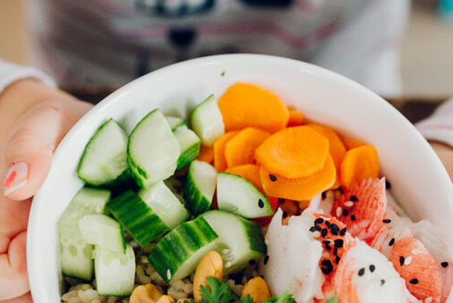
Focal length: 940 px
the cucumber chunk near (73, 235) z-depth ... 357 mm
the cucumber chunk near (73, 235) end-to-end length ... 34 mm
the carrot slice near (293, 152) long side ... 29 mm
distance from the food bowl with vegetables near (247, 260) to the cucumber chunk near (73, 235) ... 67 mm
